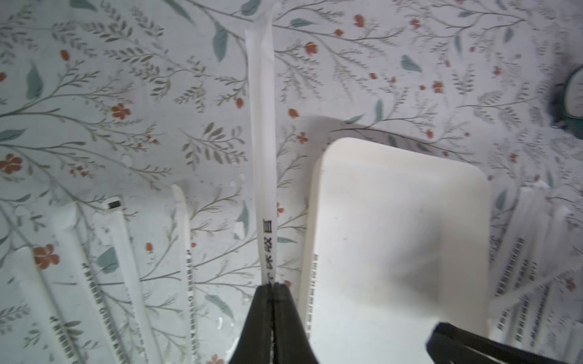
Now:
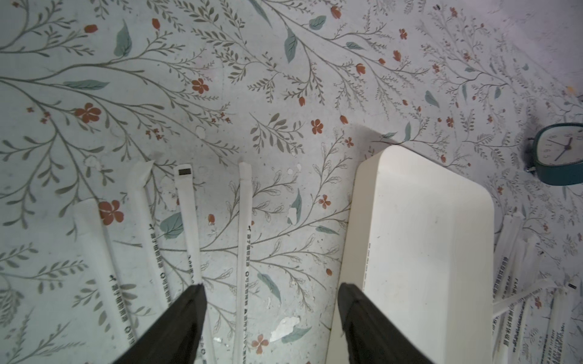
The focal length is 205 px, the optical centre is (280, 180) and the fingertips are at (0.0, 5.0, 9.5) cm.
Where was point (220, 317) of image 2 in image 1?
[169, 342]
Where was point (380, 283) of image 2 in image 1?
[349, 288]
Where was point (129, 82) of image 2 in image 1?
[46, 124]
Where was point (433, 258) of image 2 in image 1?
[417, 253]
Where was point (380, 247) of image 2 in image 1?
[348, 249]
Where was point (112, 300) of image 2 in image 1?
[55, 339]
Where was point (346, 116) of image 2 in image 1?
[296, 109]
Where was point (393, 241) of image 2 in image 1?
[361, 242]
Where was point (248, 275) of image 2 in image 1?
[192, 300]
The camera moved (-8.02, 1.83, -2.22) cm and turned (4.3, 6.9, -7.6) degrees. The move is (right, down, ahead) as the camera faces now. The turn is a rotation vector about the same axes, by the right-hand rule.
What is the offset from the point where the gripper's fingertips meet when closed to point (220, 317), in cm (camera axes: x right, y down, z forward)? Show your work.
Same point in image 1: (169, 342)
Lens distortion: small
Corrected for the turn = (169, 342) rotated by (-4.3, -6.9, 7.6) degrees = (100, 364)
Shift in x = 100 - 220 = -120 px
Pixels from centre = 100 - 280 = -180 px
Depth = (focal length * move right - pixels from centre * move ahead) / shift = (205 * (-8.02) - (-180) * (-2.22)) / (-120) = (-1644.1 - 399.6) / (-120) = -2043.7 / (-120) = 17.0 cm
Right of the camera ~ -4.9 cm
Down from the camera ~ 10.8 cm
Offset = (right, down, depth) - fingertips = (-4.9, 10.8, 17.0) - (0.0, 5.0, 9.5) = (-4.9, 5.8, 7.5) cm
Would closing now pinch that exact spot? no
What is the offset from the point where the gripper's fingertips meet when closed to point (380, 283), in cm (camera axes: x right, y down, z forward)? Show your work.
Same point in image 1: (349, 288)
Lens distortion: small
Corrected for the turn = (349, 288) rotated by (-4.3, -6.9, 7.6) degrees = (309, 312)
Shift in x = 309 - 380 = -71 px
Pixels from centre = 309 - 280 = 29 px
Depth = (focal length * move right - pixels from centre * move ahead) / shift = (205 * (-8.02) - 29 * (-2.22)) / (-71) = (-1644.1 - (-64.38)) / (-71) = -1579.72 / (-71) = 22.2 cm
Right of the camera ~ 11.0 cm
Down from the camera ~ 10.6 cm
Offset = (right, down, depth) - fingertips = (11.0, 10.6, 22.2) - (0.0, 5.0, 9.5) = (11.0, 5.6, 12.7) cm
Would closing now pinch that exact spot? no
